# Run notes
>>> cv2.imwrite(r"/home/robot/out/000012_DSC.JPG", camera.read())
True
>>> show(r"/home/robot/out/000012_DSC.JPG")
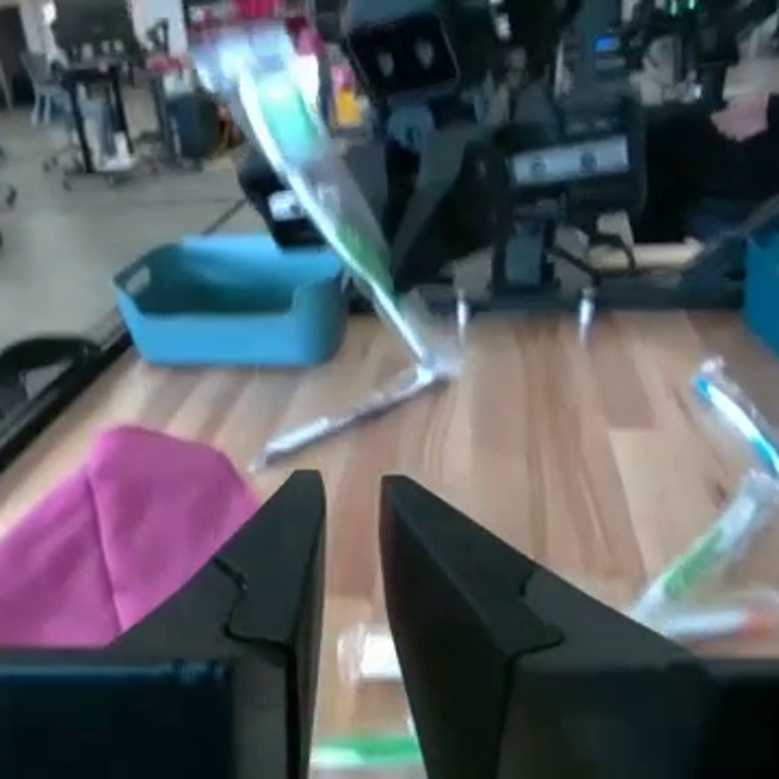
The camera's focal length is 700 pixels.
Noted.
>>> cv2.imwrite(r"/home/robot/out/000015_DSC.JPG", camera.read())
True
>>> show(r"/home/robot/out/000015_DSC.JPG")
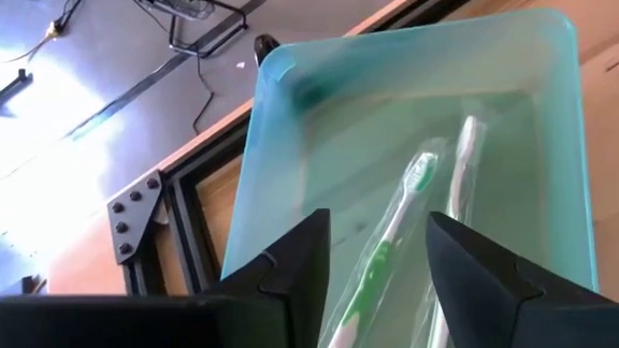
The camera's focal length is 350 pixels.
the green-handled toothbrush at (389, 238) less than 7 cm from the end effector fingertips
Nope
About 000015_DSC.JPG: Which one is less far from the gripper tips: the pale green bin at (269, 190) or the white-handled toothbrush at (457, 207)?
The white-handled toothbrush
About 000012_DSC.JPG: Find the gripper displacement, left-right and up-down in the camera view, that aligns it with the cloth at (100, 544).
Left: 11.8 cm; down: 16.1 cm
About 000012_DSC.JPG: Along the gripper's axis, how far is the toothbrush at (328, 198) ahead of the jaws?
14.5 cm
